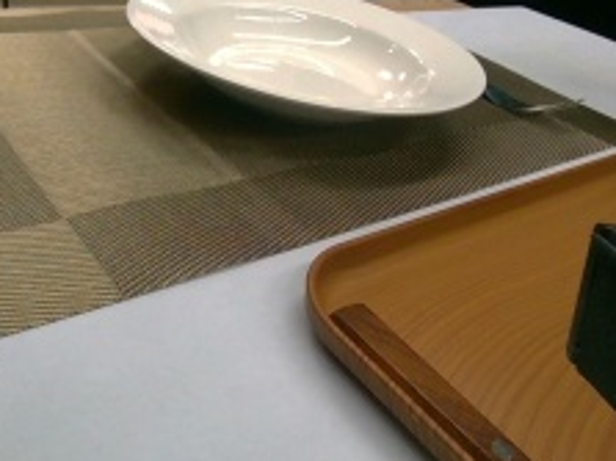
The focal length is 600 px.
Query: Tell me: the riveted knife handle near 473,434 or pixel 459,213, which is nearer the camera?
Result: the riveted knife handle near 473,434
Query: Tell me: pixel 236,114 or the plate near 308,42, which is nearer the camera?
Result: pixel 236,114
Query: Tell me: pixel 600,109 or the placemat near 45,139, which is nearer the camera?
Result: the placemat near 45,139
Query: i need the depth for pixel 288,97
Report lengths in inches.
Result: 10.9 in
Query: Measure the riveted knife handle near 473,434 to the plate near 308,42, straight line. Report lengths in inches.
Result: 12.5 in
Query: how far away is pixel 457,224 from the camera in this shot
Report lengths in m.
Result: 0.275 m
